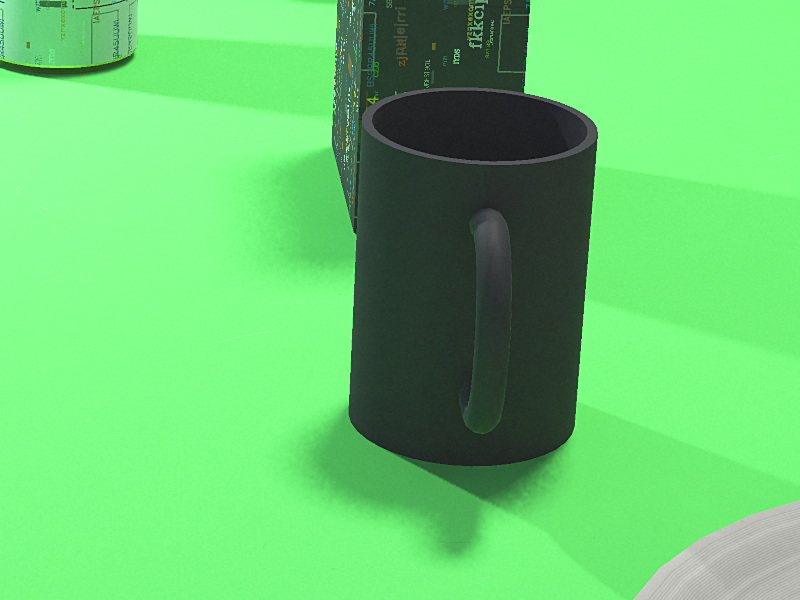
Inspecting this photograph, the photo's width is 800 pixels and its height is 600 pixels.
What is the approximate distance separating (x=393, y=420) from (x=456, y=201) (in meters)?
0.074

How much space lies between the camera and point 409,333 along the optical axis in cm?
80.0

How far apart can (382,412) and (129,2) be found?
1.218ft

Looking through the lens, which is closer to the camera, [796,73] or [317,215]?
[317,215]

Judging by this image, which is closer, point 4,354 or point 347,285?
point 4,354

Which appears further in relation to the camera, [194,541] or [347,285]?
[347,285]

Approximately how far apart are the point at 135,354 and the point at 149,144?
199 mm

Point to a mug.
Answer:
(470, 274)

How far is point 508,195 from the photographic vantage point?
30.69 inches

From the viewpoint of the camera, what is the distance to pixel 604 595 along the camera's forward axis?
2.435ft

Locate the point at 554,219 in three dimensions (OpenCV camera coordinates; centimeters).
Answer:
(4.4, -2.3, 79.0)

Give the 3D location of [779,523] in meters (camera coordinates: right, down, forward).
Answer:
(0.101, 0.060, 0.737)

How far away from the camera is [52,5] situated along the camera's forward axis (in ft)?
3.658

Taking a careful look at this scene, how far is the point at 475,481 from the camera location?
802mm

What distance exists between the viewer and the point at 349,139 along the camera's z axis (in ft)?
3.266

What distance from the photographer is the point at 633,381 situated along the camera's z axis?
873 millimetres

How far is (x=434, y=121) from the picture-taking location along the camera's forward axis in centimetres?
83.7

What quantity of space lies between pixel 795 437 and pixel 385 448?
0.415 ft
